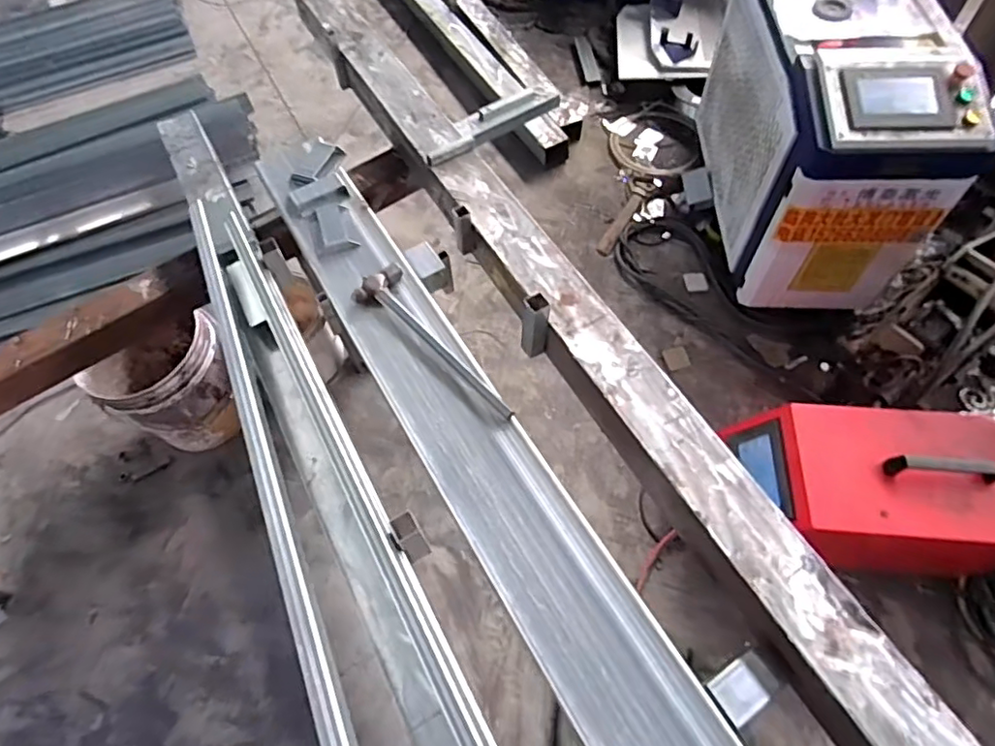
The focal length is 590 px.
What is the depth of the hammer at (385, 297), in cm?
92.3
